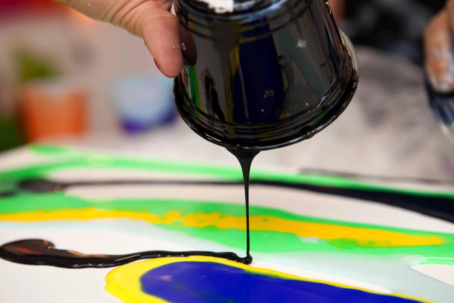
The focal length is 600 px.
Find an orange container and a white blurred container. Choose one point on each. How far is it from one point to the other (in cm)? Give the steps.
Orange container: at (52, 111), depth ≈ 78.4 cm
White blurred container: at (143, 101), depth ≈ 73.9 cm
Offset in the image plane ≈ 12.5 cm
Depth offset = 78.4 - 73.9 = 4.5 cm
Straight-line distance = √(offset in the image plane² + depth offset²) = √(12.5² + 4.5²) = 13.3 cm
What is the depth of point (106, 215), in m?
0.550
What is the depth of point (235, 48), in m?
0.433
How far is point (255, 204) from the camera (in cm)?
55.7
